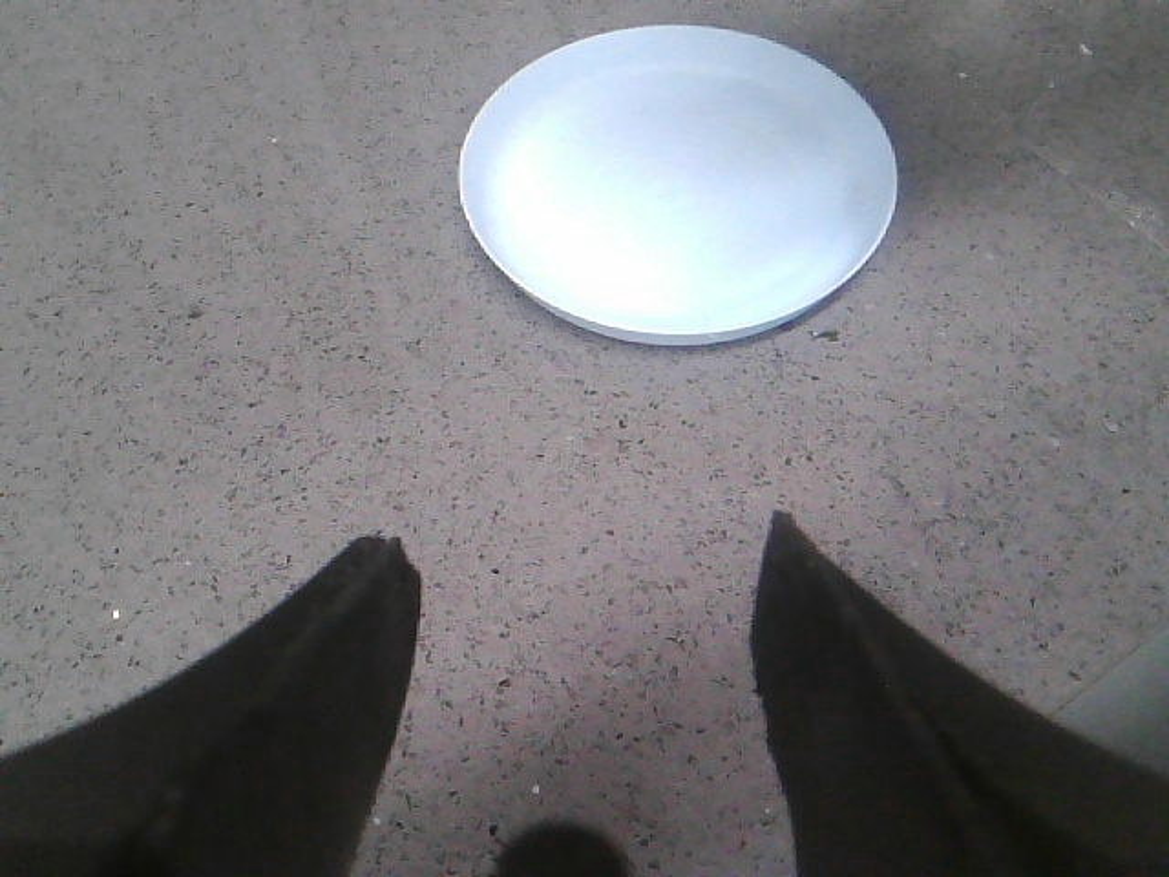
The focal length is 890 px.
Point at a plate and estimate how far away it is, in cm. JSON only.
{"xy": [676, 183], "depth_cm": 39.6}
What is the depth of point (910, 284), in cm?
36.6
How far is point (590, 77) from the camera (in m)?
0.43
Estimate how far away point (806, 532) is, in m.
0.31
